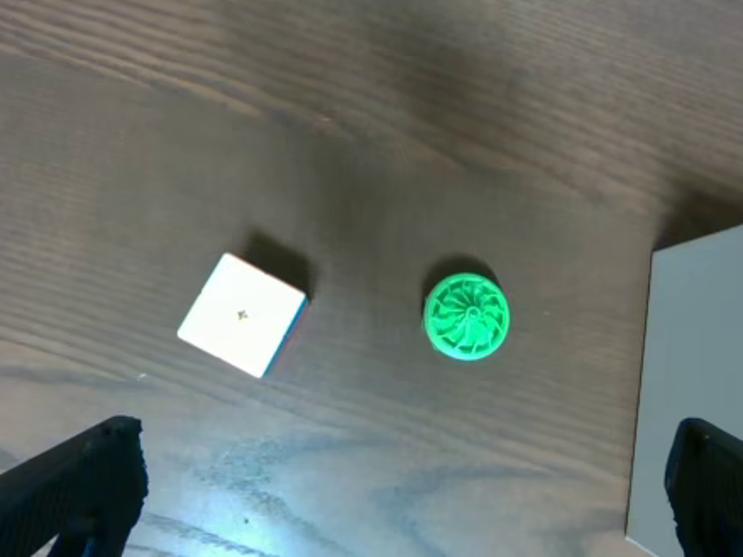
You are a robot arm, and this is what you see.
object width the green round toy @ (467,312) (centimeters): 5.1
